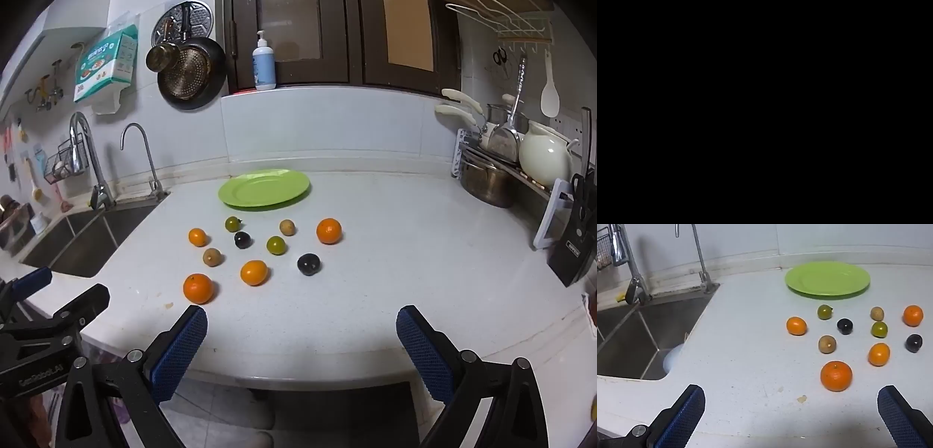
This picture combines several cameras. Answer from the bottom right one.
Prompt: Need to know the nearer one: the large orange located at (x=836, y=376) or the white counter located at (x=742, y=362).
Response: large orange

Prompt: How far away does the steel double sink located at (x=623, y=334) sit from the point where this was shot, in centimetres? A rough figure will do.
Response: 52

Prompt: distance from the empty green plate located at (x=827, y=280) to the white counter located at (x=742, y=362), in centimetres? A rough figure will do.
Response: 33

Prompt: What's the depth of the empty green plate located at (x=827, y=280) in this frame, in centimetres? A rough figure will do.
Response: 55

